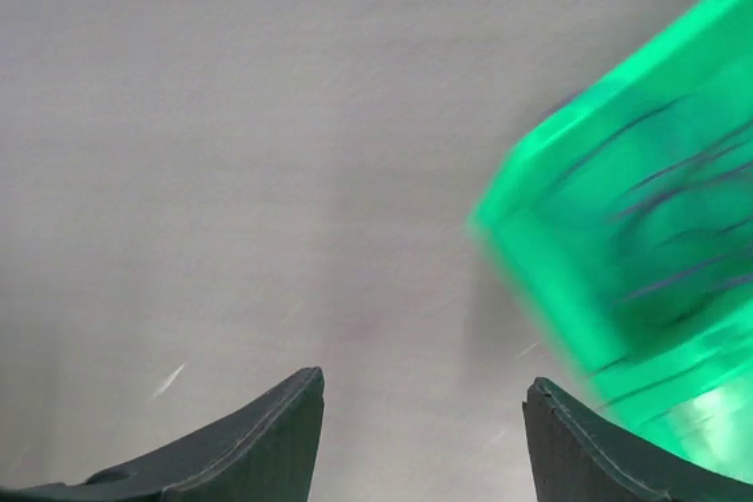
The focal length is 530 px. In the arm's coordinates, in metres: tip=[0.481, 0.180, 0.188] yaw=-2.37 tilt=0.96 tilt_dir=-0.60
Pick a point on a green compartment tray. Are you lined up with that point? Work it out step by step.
Green compartment tray: at (673, 220)
Spot straight below the gripper: (503, 368)
Error right in the picture ≈ 0.092 m
Error up in the picture ≈ 0.080 m
Picture right, in the arm's axes = (cos(yaw), sin(yaw)) = (cos(-2.37), sin(-2.37)) = (-0.717, -0.697)
Picture up, in the arm's axes = (-sin(yaw), cos(yaw)) = (0.697, -0.717)
Move = error right * picture right + error up * picture up = 0.092 * (-0.717, -0.697) + 0.080 * (0.697, -0.717) = (-0.010, -0.121) m
Target = tip + move = (0.481, 0.180) + (-0.010, -0.121) = (0.471, 0.059) m
Length of the move = sqrt((-0.010)^2 + (-0.121)^2) = 0.121 m
Lined up (within 0.02 m)? 0.121 >= 0.02, so no
